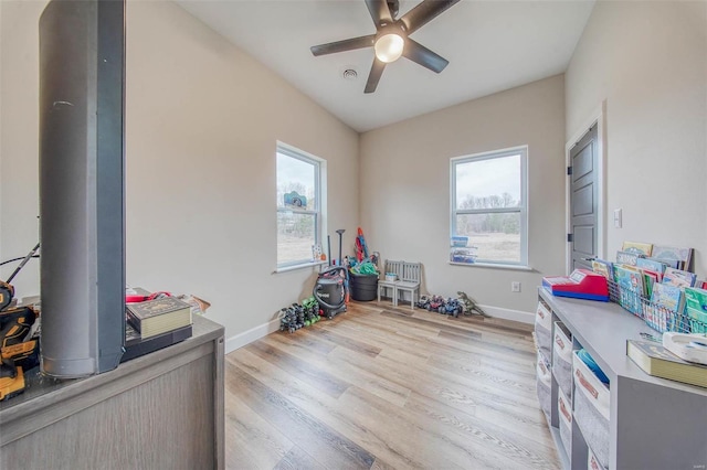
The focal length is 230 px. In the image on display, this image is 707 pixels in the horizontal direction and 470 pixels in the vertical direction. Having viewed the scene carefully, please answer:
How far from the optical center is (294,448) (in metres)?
1.23

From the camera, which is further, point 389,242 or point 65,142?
point 389,242

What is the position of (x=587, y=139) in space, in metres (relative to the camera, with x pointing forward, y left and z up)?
(2.04, -2.04, 0.84)

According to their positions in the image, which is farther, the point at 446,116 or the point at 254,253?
the point at 446,116

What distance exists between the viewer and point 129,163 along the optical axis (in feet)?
5.18

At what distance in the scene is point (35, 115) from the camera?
1.32 m

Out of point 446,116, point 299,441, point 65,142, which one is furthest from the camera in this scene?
point 446,116

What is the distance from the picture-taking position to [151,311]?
71 centimetres

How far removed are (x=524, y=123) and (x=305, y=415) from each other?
3.62 m

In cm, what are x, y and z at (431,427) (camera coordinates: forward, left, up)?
(136, -45, -112)

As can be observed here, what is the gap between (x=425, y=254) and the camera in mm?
3457

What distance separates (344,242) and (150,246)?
2421 millimetres

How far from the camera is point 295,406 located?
59.5 inches

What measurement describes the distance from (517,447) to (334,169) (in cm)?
329

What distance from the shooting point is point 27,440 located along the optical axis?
1.61 feet

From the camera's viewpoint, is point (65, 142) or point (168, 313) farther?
point (168, 313)

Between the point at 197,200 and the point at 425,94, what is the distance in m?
2.84

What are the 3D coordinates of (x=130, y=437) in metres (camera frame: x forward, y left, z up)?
(0.63, 0.60, -0.55)

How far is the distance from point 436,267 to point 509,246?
3.07 feet

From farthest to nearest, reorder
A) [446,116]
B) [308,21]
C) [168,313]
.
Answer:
[446,116], [308,21], [168,313]

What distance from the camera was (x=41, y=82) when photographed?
22.2 inches

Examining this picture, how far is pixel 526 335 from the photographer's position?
2.45 metres

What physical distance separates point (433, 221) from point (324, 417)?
2708 millimetres
